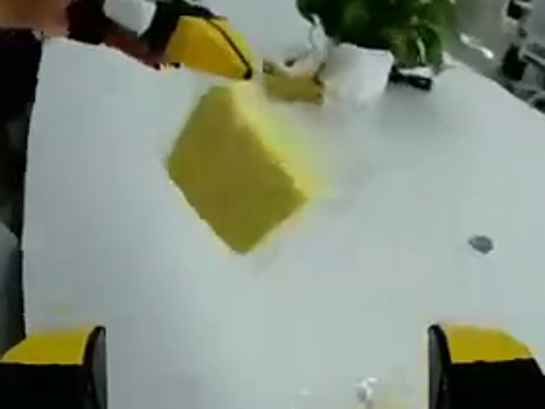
Point (524, 16) lies at roughly 107.5 inches from the camera.
Point (195, 274) lies at roughly 19.0 inches from the camera.
Point (138, 271) lies at roughly 18.7 inches from the camera.
Point (69, 227) lies at roughly 20.1 inches from the camera.
Point (140, 10) lies at roughly 8.6 inches from the camera.
Point (242, 188) lies at roughly 9.2 inches from the camera.
The camera is separated from point (330, 175) by 25.8 inches.
In the real scene, point (524, 16) and point (140, 10) are separated by 142.6 inches, point to point.
